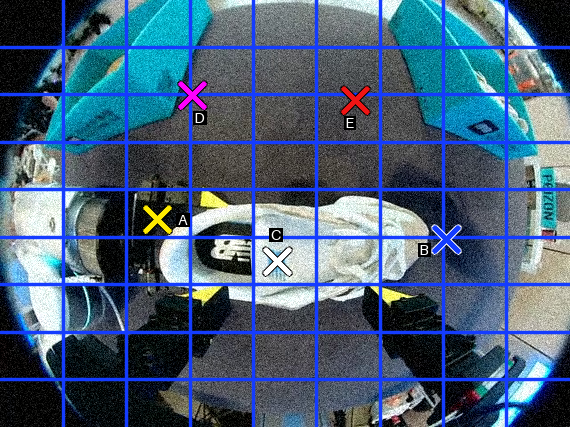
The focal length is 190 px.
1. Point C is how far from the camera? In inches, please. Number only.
5.1
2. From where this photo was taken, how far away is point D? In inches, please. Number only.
8.4
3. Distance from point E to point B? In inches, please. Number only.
10.8
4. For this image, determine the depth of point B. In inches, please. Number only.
9.8
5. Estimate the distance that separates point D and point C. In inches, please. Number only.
11.1
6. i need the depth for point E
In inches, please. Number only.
8.9
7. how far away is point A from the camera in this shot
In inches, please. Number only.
8.8
